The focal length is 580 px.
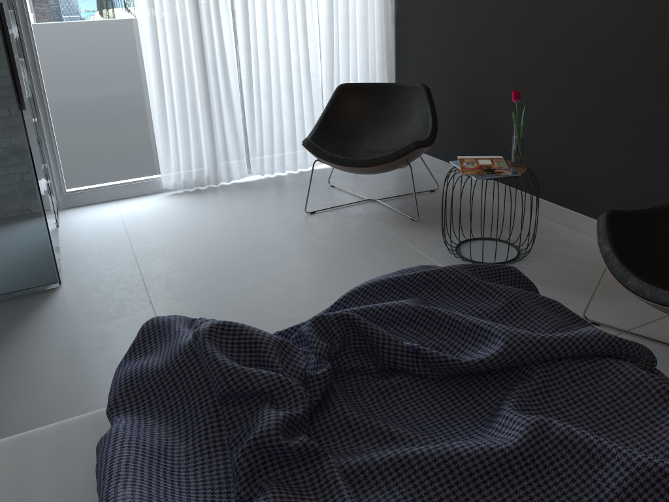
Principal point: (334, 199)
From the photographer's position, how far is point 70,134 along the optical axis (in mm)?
3718

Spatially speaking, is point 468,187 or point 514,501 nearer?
point 514,501

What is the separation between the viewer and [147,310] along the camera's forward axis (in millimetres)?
2475

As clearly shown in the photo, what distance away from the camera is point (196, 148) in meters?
3.96

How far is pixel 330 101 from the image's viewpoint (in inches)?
147

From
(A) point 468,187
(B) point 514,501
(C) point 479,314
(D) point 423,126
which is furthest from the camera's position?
(A) point 468,187

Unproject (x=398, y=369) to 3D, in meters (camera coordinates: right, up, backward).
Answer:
(0.12, -0.33, -1.12)

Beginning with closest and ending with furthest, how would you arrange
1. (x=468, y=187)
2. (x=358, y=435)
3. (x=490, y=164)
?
1. (x=358, y=435)
2. (x=490, y=164)
3. (x=468, y=187)

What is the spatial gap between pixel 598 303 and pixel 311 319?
1.68 meters

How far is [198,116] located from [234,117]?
24 centimetres

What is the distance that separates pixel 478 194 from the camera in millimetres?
3680

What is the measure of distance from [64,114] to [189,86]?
31.5 inches

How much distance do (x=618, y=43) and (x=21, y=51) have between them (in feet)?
10.3

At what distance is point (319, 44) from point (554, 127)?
181cm

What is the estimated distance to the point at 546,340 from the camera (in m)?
1.04

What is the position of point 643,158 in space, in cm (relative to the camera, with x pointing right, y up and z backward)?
(141, 19, -263)

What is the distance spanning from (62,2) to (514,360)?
3.48 metres

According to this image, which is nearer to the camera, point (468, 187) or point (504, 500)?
point (504, 500)

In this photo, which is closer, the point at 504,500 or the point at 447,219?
the point at 504,500

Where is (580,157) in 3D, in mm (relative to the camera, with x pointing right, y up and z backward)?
(1262, 217, -2960)

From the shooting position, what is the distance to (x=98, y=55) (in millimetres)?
3653

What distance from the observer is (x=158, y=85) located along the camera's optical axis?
12.2 feet

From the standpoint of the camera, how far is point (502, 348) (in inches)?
40.7
